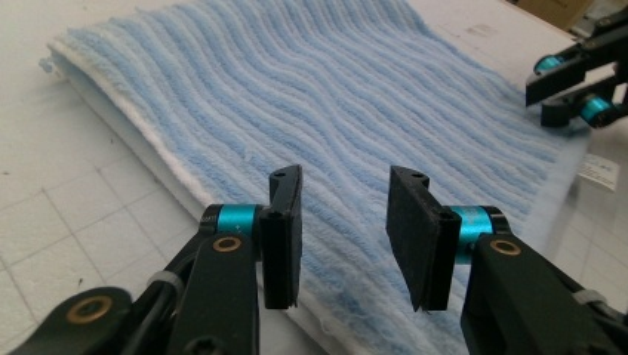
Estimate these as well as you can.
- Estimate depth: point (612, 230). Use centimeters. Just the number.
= 19.4
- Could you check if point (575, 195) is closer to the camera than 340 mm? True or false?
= true
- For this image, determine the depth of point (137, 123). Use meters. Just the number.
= 0.151
